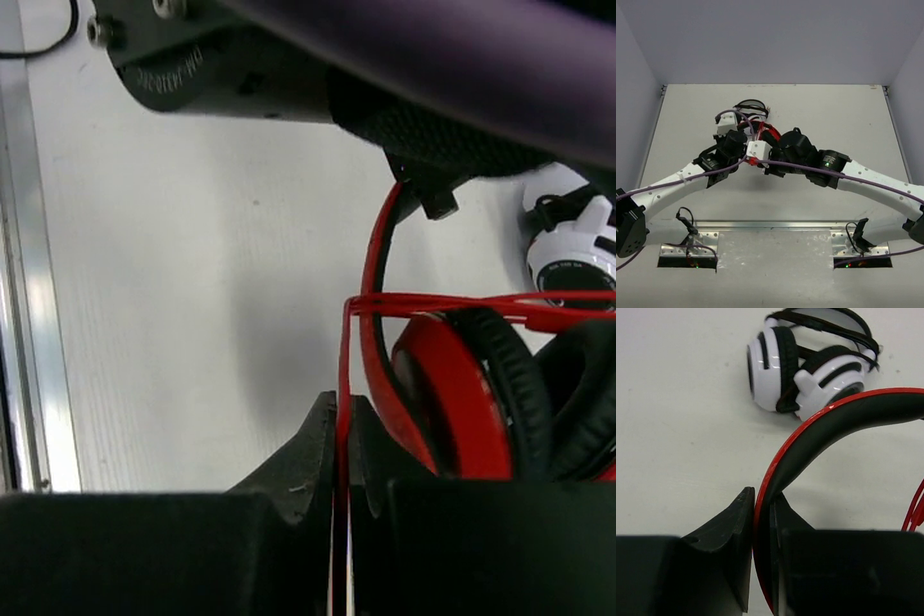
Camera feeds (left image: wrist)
The Euclidean distance from the surface at (124, 302) to the surface at (154, 278) measures 2.6 centimetres.
The distance from the camera to the surface at (124, 302) is 36.1 centimetres.
The distance from the camera to the surface at (154, 278) is 36.8 centimetres.
The vector from the surface at (491, 104) to the surface at (67, 434) has a length of 34.9 centimetres.
The surface at (67, 434) sits 34.0 centimetres from the camera.
From where the picture was taken, the surface at (276, 493) is about 7.4 centimetres away.
The camera sees the surface at (142, 197) at a depth of 37.4 centimetres.
The range from the camera to the surface at (491, 104) is 6.2 centimetres.
